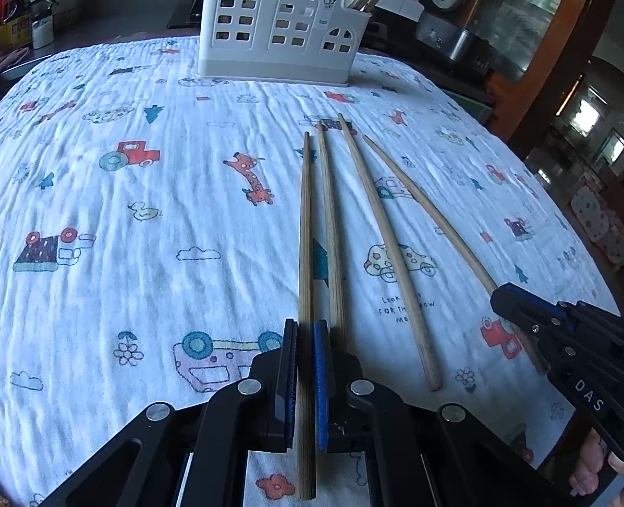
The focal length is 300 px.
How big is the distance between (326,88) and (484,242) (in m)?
0.249

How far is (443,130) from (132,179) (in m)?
0.350

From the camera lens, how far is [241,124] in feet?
0.719

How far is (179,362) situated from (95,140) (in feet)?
0.608

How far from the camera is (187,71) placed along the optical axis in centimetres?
27.6

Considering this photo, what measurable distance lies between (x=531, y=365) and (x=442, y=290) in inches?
3.52

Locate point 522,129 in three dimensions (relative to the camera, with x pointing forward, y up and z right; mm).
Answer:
(866, 481, 823)

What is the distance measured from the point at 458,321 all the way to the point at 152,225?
0.180m

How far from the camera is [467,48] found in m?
0.747

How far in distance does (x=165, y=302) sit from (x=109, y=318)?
29 mm

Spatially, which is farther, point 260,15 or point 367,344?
point 260,15

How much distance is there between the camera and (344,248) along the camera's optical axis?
166 mm

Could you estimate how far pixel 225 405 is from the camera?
0.069 metres

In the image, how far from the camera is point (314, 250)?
0.525 feet

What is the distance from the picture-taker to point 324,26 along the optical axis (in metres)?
0.259

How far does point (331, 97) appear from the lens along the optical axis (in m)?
0.300

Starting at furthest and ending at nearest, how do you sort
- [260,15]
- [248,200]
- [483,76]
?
[483,76] → [260,15] → [248,200]

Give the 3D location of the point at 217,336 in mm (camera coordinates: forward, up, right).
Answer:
(119, -35, -40)

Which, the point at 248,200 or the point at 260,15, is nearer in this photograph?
the point at 248,200

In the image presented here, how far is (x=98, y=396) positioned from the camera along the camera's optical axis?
0.284 ft

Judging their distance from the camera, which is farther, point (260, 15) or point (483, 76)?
point (483, 76)

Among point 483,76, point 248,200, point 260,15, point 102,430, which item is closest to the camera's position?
point 102,430

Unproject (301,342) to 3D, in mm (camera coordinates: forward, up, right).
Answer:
(124, -38, -4)
